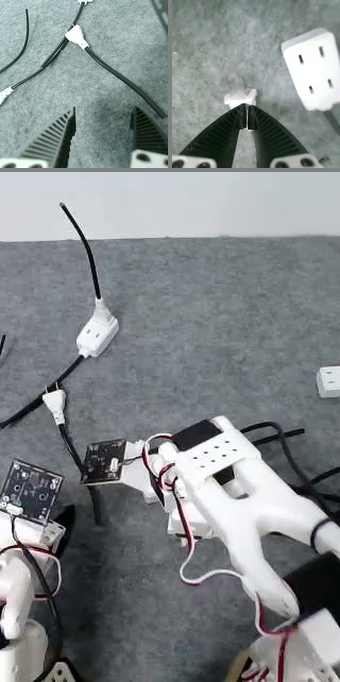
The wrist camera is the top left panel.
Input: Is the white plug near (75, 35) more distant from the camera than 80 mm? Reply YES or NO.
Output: YES
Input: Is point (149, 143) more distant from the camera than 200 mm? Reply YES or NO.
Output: NO
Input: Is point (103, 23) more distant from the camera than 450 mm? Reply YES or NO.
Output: NO
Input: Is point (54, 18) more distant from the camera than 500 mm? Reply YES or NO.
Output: NO
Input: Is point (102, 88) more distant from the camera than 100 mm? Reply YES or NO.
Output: YES
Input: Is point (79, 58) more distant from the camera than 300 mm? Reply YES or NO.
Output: NO
